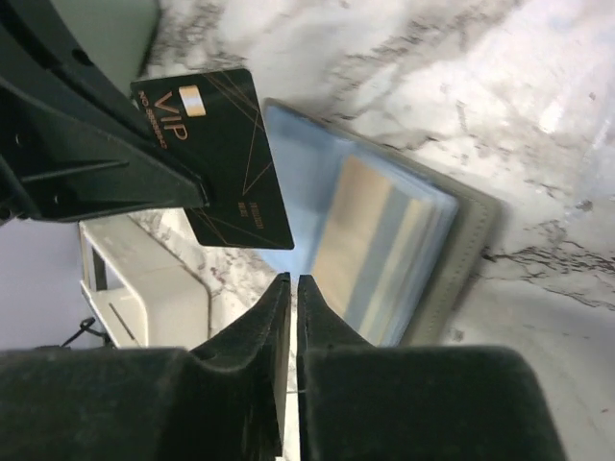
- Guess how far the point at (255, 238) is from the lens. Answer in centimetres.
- 17.9 centimetres
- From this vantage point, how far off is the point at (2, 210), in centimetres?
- 16.7 centimetres
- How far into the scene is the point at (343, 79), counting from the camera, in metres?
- 0.195 metres
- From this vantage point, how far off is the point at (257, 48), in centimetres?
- 24.5 centimetres
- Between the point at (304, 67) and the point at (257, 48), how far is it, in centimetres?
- 5.0 centimetres
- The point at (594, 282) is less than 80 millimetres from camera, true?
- No
